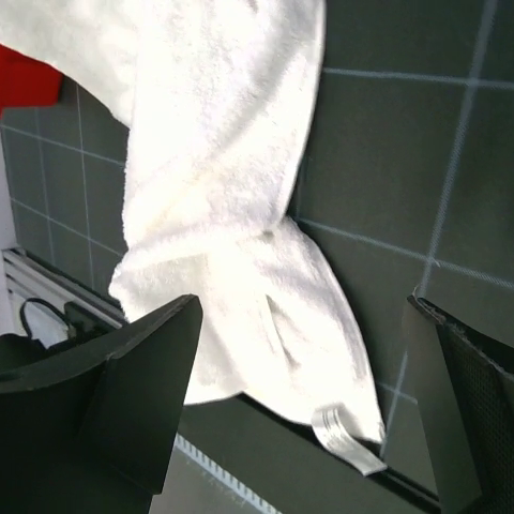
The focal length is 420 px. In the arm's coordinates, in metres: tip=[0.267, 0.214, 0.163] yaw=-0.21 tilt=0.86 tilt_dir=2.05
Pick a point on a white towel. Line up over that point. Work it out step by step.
White towel: pixel (212, 80)
Going straight down, the gripper lands at: (441, 239)
Error right in the image ≈ -0.155 m
Error up in the image ≈ 0.101 m
Image right, in the arm's axes = (cos(yaw), sin(yaw)) = (cos(-0.21), sin(-0.21)) = (0.978, -0.208)
Image up, in the arm's axes = (-sin(yaw), cos(yaw)) = (0.208, 0.978)
Move = error right × image right + error up × image up = -0.155 × (0.978, -0.208) + 0.101 × (0.208, 0.978) = (-0.131, 0.131) m
New position = tip + move = (0.267, 0.214) + (-0.131, 0.131) = (0.136, 0.345) m
Distance to move = √((-0.131)² + 0.131²) = 0.185 m
Lined up before moving (within 0.02 m)? 0.185 ≥ 0.02, so no
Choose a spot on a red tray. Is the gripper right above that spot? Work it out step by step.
Red tray: pixel (12, 79)
Going straight down, the gripper lands at: (441, 239)
Error right in the image ≈ -0.425 m
Error up in the image ≈ 0.120 m
Image right, in the arm's axes = (cos(yaw), sin(yaw)) = (cos(-0.21), sin(-0.21)) = (0.978, -0.208)
Image up, in the arm's axes = (-sin(yaw), cos(yaw)) = (0.208, 0.978)
Move = error right × image right + error up × image up = -0.425 × (0.978, -0.208) + 0.120 × (0.208, 0.978) = (-0.391, 0.206) m
New position = tip + move = (0.267, 0.214) + (-0.391, 0.206) = (-0.124, 0.420) m
Distance to move = √((-0.391)² + 0.206²) = 0.442 m
Lined up (within 0.02 m)? 0.442 ≥ 0.02, so no
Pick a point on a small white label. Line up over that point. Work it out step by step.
Small white label: pixel (331, 433)
Going straight down, the gripper lands at: (441, 239)
Error right in the image ≈ -0.068 m
Error up in the image ≈ -0.165 m
Image right, in the arm's axes = (cos(yaw), sin(yaw)) = (cos(-0.21), sin(-0.21)) = (0.978, -0.208)
Image up, in the arm's axes = (-sin(yaw), cos(yaw)) = (0.208, 0.978)
Move = error right × image right + error up × image up = -0.068 × (0.978, -0.208) + (-0.165) × (0.208, 0.978) = (-0.101, -0.147) m
New position = tip + move = (0.267, 0.214) + (-0.101, -0.147) = (0.166, 0.067) m
Distance to move = √((-0.101)² + (-0.147)²) = 0.178 m
Lined up before moving (within 0.02 m)? 0.178 ≥ 0.02, so no
